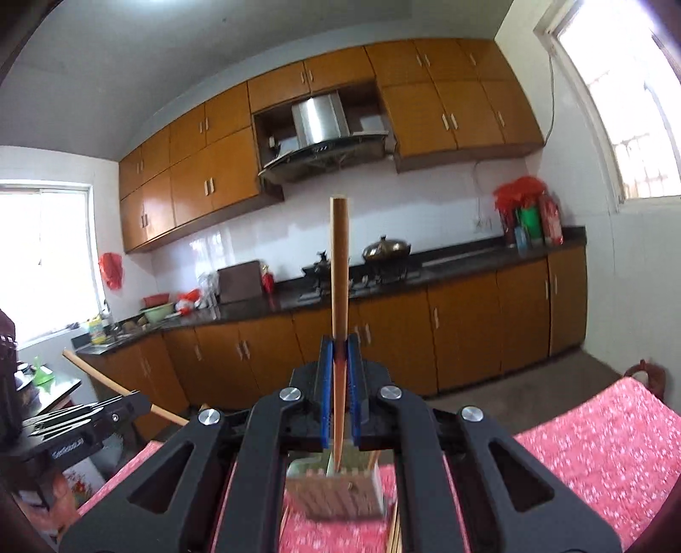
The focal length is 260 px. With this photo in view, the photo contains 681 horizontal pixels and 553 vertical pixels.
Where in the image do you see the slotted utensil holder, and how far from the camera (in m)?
(336, 489), 0.252 m

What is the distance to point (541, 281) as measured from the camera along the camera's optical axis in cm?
120.8

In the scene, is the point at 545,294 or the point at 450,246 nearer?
the point at 545,294

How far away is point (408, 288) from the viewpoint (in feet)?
4.400

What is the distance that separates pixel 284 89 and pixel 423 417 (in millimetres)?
2008

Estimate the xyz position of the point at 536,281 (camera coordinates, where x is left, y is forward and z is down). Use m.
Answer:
(-1.135, 1.214, 0.031)

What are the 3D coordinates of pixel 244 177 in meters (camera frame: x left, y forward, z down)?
(0.641, 1.604, -0.667)

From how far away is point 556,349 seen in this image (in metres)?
1.236

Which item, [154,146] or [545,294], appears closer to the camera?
[545,294]

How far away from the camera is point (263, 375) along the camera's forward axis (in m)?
1.543

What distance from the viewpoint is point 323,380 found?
0.084 meters

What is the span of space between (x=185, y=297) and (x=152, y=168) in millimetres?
1221

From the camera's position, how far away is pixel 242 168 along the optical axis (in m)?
1.598

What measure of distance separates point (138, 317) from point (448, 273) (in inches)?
101.13

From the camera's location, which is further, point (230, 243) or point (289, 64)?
point (230, 243)

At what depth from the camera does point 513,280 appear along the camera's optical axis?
1.241 m

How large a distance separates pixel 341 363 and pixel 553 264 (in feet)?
5.415

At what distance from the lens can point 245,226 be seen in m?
2.050
